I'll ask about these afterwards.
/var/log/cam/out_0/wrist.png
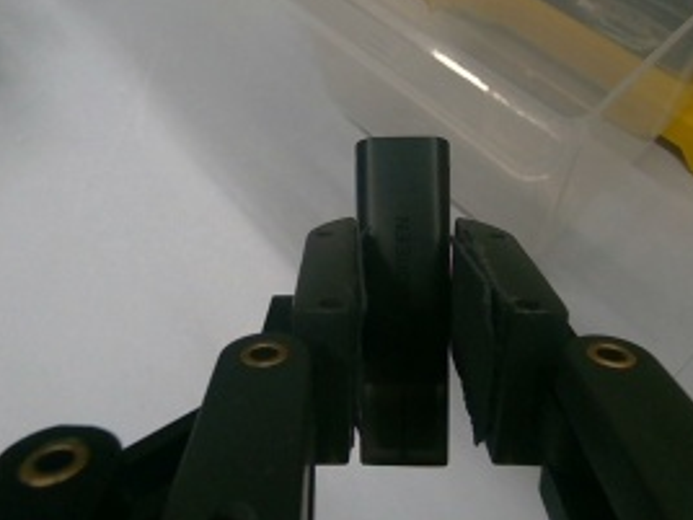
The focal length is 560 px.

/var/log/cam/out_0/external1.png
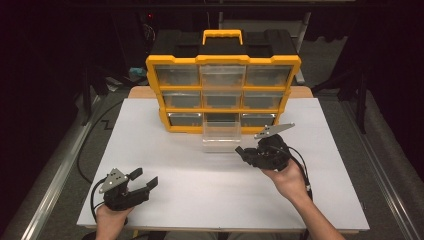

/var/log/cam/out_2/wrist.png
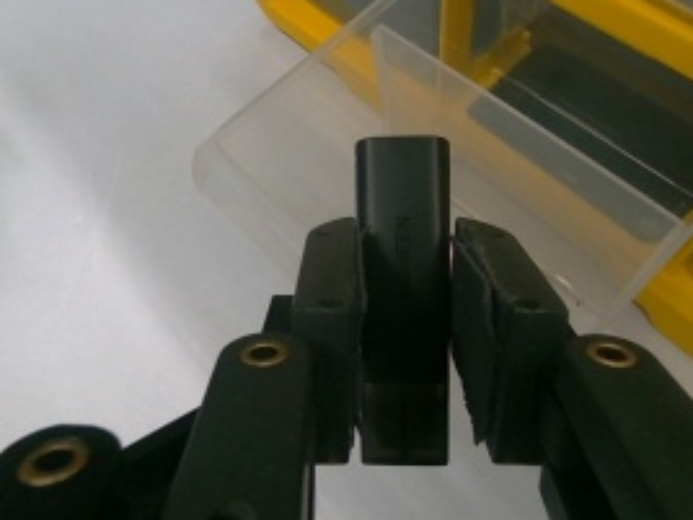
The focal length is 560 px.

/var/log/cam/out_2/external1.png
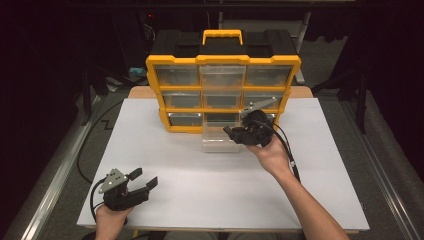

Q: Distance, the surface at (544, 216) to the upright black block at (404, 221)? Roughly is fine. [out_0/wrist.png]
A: 107 mm
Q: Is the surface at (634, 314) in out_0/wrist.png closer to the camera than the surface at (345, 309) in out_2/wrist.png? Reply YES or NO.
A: NO
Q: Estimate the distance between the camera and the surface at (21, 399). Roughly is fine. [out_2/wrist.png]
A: 247 mm
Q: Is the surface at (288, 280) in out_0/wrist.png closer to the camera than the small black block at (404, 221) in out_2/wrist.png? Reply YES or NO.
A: NO
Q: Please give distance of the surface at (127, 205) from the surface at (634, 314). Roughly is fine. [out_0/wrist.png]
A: 219 mm
